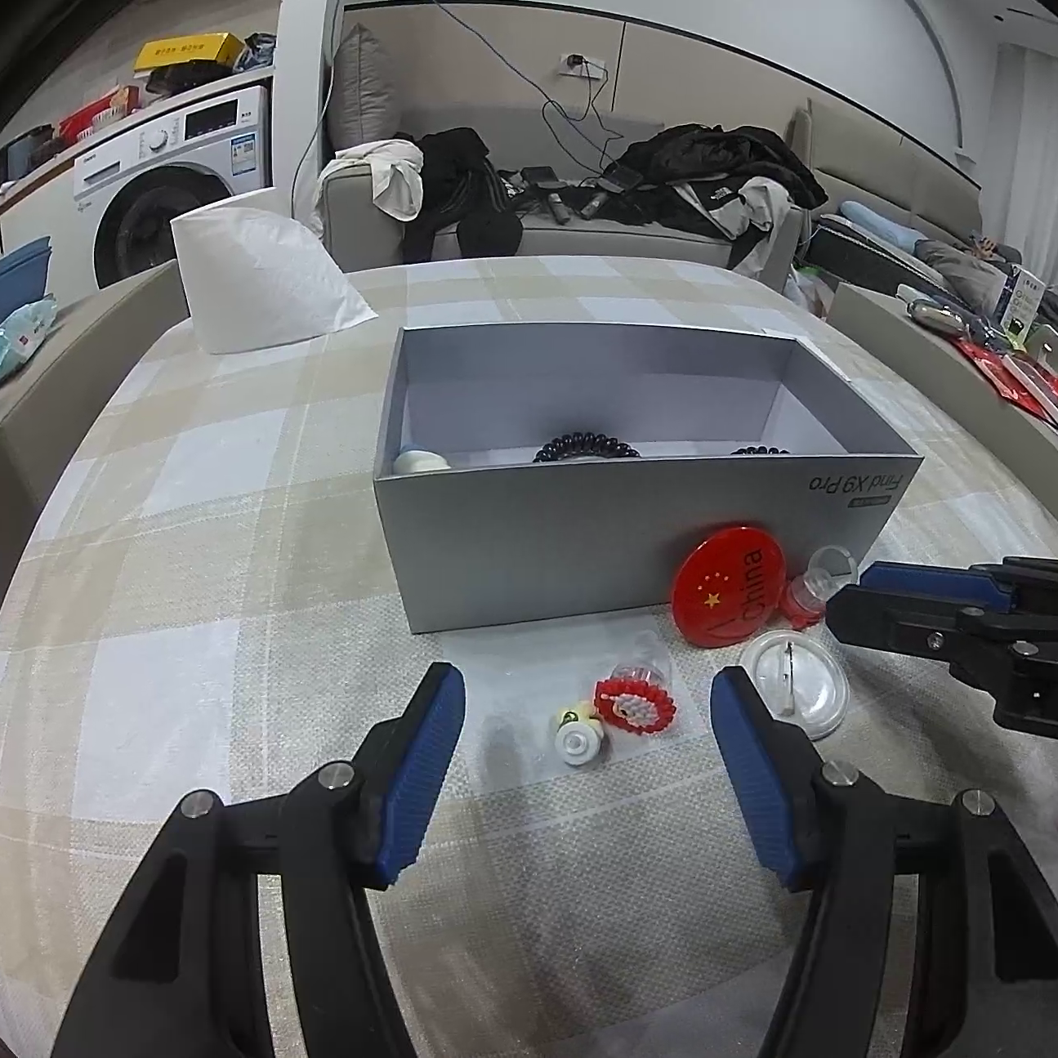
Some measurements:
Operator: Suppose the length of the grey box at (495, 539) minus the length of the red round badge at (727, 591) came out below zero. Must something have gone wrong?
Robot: yes
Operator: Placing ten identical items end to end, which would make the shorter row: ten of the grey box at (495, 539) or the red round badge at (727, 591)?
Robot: the red round badge
